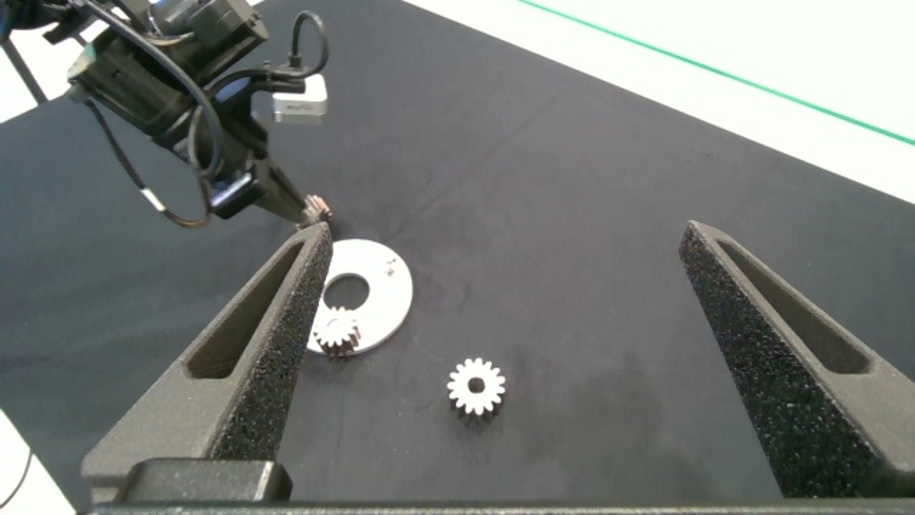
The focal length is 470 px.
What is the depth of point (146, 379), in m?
0.447
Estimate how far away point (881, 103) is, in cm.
69.6
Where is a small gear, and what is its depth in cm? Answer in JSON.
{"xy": [475, 386], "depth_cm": 42.5}
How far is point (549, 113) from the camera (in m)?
0.673
